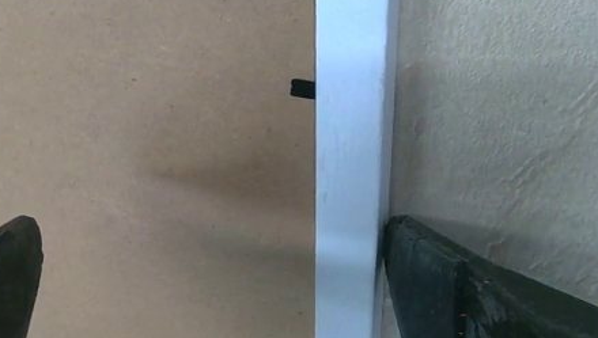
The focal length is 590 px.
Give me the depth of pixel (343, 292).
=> 15.2 centimeters
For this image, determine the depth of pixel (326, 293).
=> 15.4 centimeters
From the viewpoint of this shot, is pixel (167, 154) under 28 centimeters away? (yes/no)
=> Yes
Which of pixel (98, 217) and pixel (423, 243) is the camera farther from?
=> Pixel (98, 217)
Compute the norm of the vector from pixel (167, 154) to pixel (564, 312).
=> 10.1 centimeters
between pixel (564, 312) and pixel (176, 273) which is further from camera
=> Pixel (176, 273)
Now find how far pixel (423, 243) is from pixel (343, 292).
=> 3.2 centimeters
